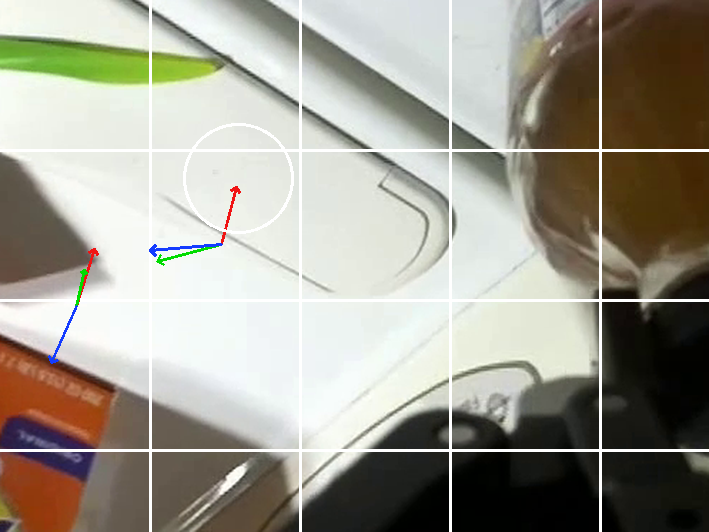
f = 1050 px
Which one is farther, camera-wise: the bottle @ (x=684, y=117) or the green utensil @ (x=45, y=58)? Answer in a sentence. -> Of the bottle @ (x=684, y=117) and the green utensil @ (x=45, y=58), the more distant from the viewpoint is the green utensil.
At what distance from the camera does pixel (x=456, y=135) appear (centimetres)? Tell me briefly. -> Looking through the camera, pixel (x=456, y=135) is about 61.3 cm away.
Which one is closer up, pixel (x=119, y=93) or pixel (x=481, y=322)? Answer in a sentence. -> Of pixel (x=119, y=93) and pixel (x=481, y=322), the shallower in depth is pixel (x=119, y=93).
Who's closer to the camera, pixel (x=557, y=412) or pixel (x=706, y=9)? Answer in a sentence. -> Of pixel (x=557, y=412) and pixel (x=706, y=9), the shallower in depth is pixel (x=557, y=412).
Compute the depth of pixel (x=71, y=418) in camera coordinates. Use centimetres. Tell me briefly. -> Pixel (x=71, y=418) has a depth from the camera of 75.9 cm.
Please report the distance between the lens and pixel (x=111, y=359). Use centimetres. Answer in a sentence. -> Seen from the camera, pixel (x=111, y=359) lies at a depth of 77.4 cm.
